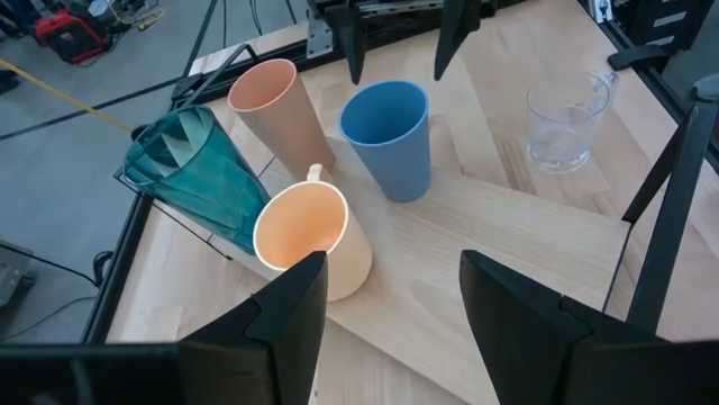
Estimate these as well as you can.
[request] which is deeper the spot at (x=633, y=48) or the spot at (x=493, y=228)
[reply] The spot at (x=633, y=48).
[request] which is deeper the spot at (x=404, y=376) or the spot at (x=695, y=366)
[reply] The spot at (x=404, y=376).
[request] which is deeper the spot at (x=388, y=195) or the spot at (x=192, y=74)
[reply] The spot at (x=192, y=74).
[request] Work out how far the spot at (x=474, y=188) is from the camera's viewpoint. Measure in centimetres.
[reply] 37 cm.
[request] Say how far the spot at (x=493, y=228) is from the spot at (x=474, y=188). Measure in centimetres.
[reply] 5 cm.
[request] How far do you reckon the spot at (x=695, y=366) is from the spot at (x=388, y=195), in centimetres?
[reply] 34 cm.
